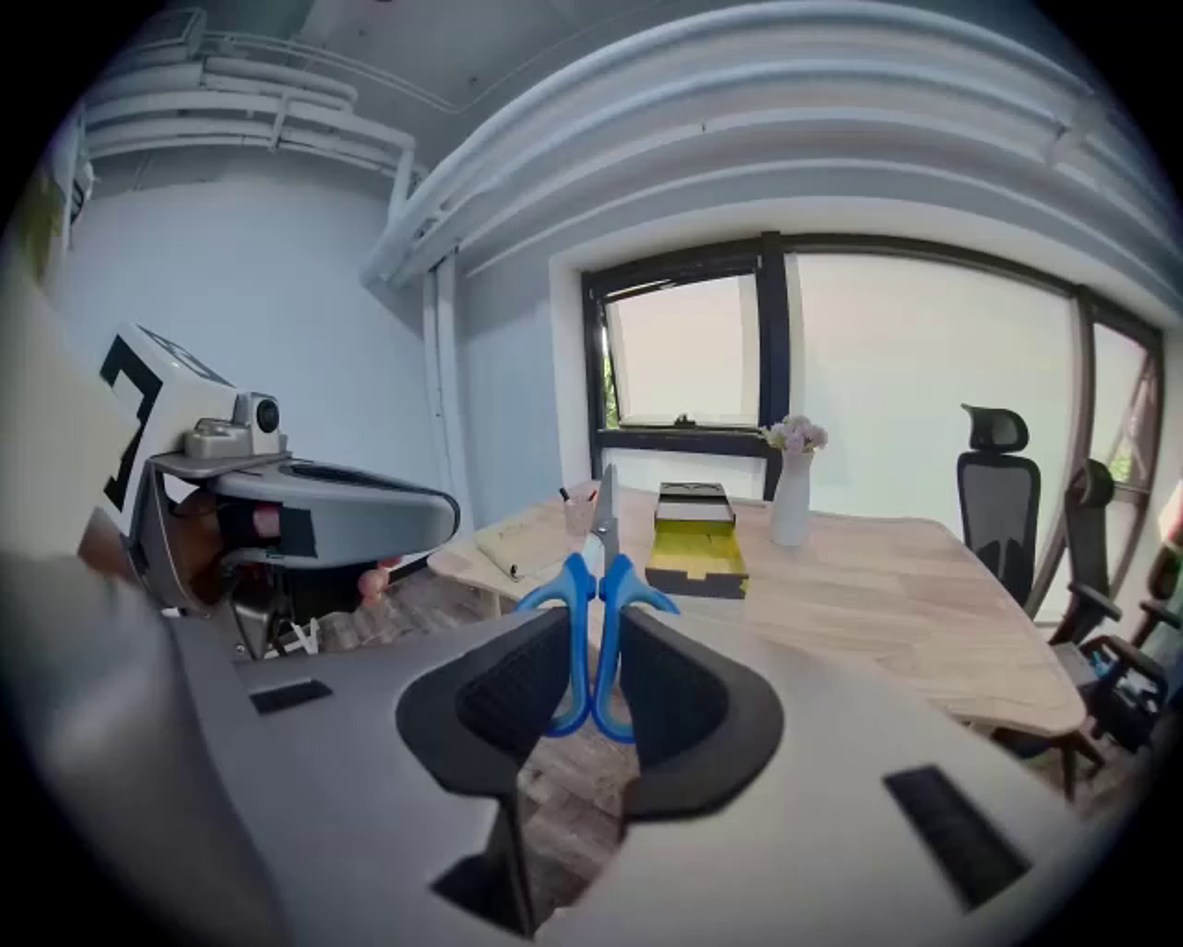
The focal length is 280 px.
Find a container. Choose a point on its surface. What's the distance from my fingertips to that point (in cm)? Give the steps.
Where the fingertips would meet: at (578, 601), depth ≈ 10.7 cm
Container: at (695, 539), depth ≈ 68.5 cm
Ahead = object depth - fingertip depth = 68.5 - 10.7 = 57.8 cm
Right of the fingertips ≈ 26.5 cm
Down from the fingertips ≈ 12.3 cm
Total distance = sqrt(ahead^2 + right^2 + down^2) = sqrt(57.8^2 + 26.5^2 + 12.3^2) = 64.8 cm
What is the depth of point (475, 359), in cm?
159.2
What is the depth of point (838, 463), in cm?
99.6
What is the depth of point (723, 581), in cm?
46.3
